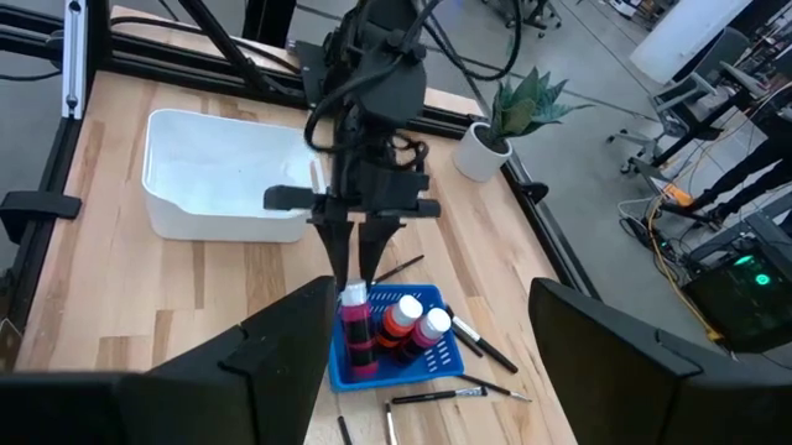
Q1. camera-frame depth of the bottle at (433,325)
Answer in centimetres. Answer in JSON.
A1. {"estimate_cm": 41.9}

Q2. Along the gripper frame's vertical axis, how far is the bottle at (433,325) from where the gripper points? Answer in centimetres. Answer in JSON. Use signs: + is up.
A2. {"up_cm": -19.0}

